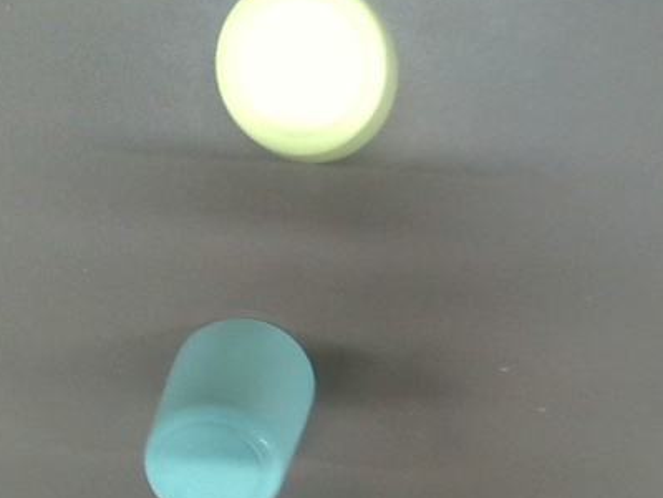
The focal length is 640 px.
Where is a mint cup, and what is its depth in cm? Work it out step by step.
Location: (226, 420)
Endpoints: (160, 396), (297, 446)
Span in pixels = √((297 − 160)² + (446 − 396)²) = 146 px
Physical span ≈ 6.2 cm
Distance = focal length × physical span / span in pixels = 640 × 6.2 / 146 = 27.2 cm
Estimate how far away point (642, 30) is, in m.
0.278
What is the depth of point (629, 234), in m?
0.308
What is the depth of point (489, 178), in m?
0.300
